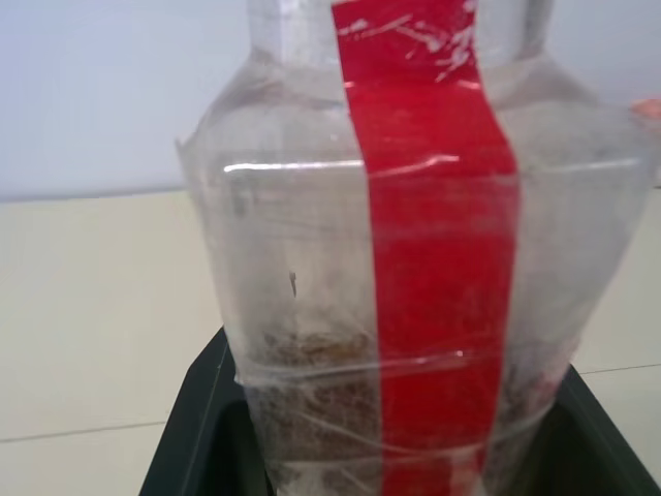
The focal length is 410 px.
<question>What's the spatial distance between pixel column 221, row 365 and pixel column 626, row 448, in inches?</question>
<answer>approximately 2.6 in</answer>
<question>What's the spatial distance between pixel column 553, row 420 and pixel column 227, row 389, in inches?</question>
<answer>approximately 2.0 in</answer>
<question>What's the spatial distance between pixel column 197, row 376 and pixel column 543, row 431, in inches?</question>
<answer>approximately 2.3 in</answer>
<question>Less than 1 in from the camera: is that where pixel column 227, row 389 is? True or false?</question>
<answer>false</answer>
<question>How far does the camera sit from pixel column 553, row 420, in inches?</question>
<answer>approximately 2.6 in</answer>
<question>camera to pixel column 172, row 426 distance pls
Report lengths in inches.</question>
<answer>approximately 2.6 in</answer>
